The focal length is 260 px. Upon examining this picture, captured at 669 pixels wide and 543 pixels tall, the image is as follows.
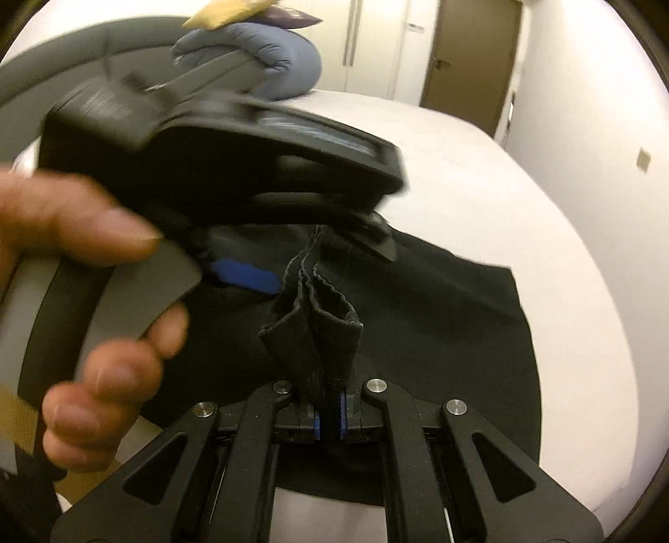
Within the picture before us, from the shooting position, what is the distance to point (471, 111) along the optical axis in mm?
1809

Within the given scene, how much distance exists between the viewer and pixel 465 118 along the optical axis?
1878 millimetres

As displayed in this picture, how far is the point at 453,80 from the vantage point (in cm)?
163.1

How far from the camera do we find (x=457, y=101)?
177.2 centimetres
